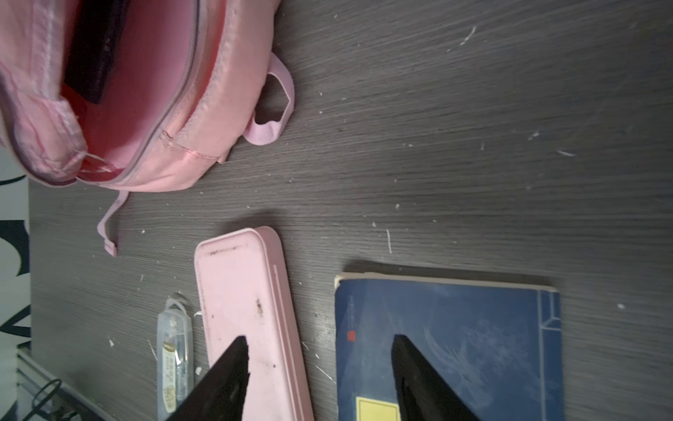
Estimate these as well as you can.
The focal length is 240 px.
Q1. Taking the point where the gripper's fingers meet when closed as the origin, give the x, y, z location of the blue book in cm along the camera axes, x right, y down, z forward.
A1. [10.1, 1.7, 5.0]

